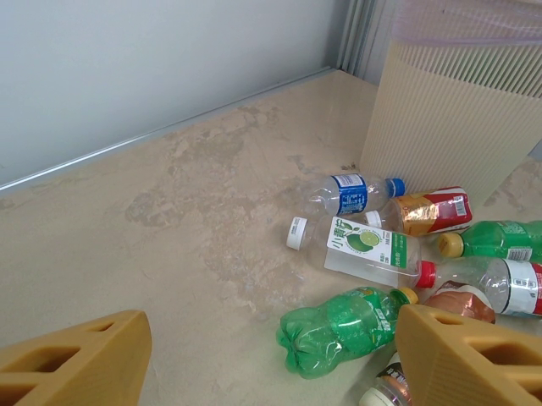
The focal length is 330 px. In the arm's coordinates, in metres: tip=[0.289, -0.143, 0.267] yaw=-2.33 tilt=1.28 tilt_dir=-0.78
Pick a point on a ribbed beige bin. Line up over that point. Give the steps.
Ribbed beige bin: pixel (457, 110)
Where the gripper would land: below the picture
Offset right in the picture ≈ 0.225 m
Offset up in the picture ≈ 0.310 m
Picture right, in the arm's axes = (cos(yaw), sin(yaw)) = (cos(-2.33), sin(-2.33)) = (-0.688, -0.725)
Picture up, in the arm's axes = (-sin(yaw), cos(yaw)) = (0.725, -0.688)
Move = offset right × picture right + offset up × picture up = 0.225 × (-0.688, -0.725) + 0.310 × (0.725, -0.688) = (0.070, -0.376) m
New position = tip + move = (0.289, -0.143) + (0.070, -0.376) = (0.359, -0.519) m
Length of the move = √(0.070² + (-0.376)²) = 0.382 m
Already lined up (within 0.02 m)? 0.382 ≥ 0.02, so no
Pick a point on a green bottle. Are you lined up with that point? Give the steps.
Green bottle: pixel (347, 326)
Where the gripper would land: below the picture
Offset right in the picture ≈ 0.083 m
Offset up in the picture ≈ 0.097 m
Picture right, in the arm's axes = (cos(yaw), sin(yaw)) = (cos(-2.33), sin(-2.33)) = (-0.688, -0.725)
Picture up, in the arm's axes = (-sin(yaw), cos(yaw)) = (0.725, -0.688)
Move = offset right × picture right + offset up × picture up = 0.083 × (-0.688, -0.725) + 0.097 × (0.725, -0.688) = (0.013, -0.127) m
New position = tip + move = (0.289, -0.143) + (0.013, -0.127) = (0.302, -0.270) m
Length of the move = √(0.013² + (-0.127)²) = 0.128 m
Lined up (within 0.02 m)? 0.128 ≥ 0.02, so no
